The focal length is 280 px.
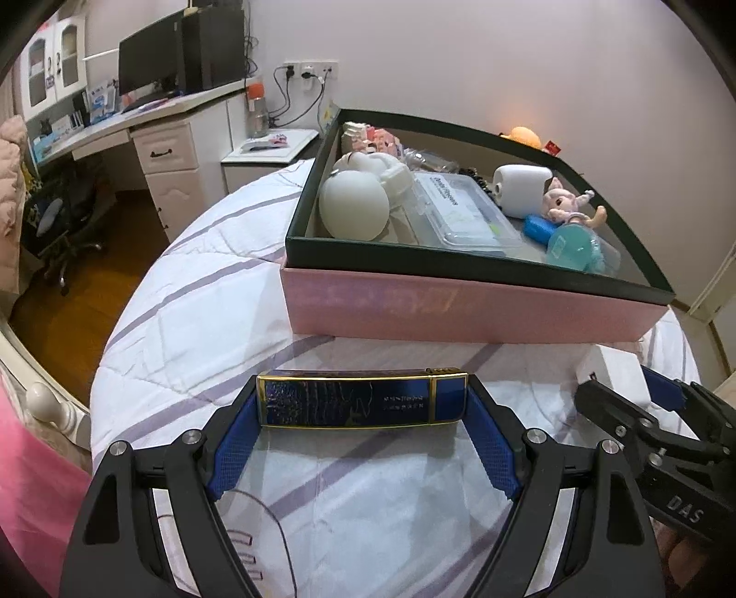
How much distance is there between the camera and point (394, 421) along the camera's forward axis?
9.5 cm

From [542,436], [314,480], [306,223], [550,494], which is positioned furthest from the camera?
[306,223]

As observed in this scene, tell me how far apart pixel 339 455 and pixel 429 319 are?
0.07 metres

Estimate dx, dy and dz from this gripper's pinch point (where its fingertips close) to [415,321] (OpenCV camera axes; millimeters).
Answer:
(26, -26, 0)

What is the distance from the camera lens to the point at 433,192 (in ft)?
0.58

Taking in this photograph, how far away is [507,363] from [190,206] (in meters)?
1.15

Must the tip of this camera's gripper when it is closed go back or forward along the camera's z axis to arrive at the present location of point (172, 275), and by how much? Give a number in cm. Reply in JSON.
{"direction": "forward", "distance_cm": 2.5}

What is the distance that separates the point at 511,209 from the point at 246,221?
225 millimetres

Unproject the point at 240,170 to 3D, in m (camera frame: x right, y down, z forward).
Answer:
(-0.464, -0.508, 0.936)

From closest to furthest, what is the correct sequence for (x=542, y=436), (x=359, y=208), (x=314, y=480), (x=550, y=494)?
(x=550, y=494), (x=542, y=436), (x=314, y=480), (x=359, y=208)

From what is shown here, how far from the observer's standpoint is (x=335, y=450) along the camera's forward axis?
4.15 inches

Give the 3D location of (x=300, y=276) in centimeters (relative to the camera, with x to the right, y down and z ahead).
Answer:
(-2.4, -1.0, 11.1)

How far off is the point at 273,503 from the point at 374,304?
95 mm

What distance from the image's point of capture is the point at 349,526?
0.277 ft

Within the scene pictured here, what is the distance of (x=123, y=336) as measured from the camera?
12.4 cm

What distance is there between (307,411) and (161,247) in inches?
60.58

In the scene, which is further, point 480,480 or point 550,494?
point 480,480

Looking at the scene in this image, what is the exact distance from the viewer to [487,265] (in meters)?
0.11

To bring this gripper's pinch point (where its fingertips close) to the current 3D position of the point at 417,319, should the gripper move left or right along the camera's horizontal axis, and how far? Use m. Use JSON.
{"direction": "right", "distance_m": 0.027}

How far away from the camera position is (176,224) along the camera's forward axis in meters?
0.98

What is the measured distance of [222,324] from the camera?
0.450 ft

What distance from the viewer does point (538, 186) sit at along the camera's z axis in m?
0.20

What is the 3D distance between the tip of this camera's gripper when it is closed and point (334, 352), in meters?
0.02

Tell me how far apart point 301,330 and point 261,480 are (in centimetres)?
7.4

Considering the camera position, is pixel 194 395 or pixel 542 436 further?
pixel 194 395

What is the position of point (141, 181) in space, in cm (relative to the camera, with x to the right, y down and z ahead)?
(-154.5, -86.1, 141.3)
